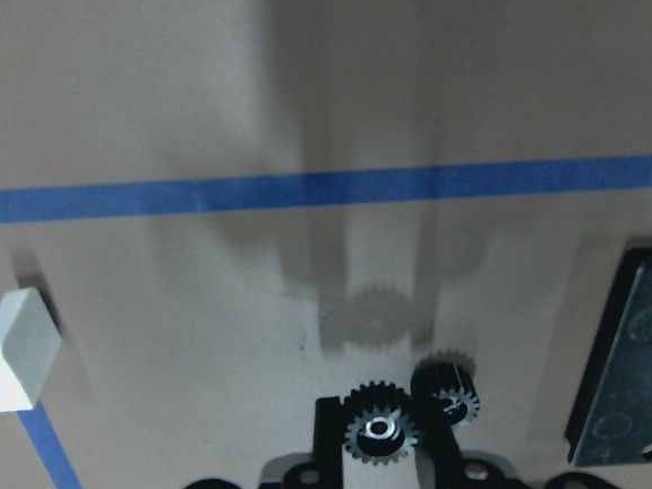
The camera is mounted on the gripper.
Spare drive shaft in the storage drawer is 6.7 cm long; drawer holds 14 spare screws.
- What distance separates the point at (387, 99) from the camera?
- 12.9 cm
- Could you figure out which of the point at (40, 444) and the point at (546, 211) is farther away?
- the point at (40, 444)
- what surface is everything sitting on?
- Plain light grey-beige surface
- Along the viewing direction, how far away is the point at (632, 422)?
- 17.8 cm
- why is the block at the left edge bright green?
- It isn't green, the block at the left edge is white.
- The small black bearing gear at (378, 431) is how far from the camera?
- 15.3 cm
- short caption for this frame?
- Gripper with small toothed gears
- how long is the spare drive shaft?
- The spare drive shaft is 6.7 cm long.
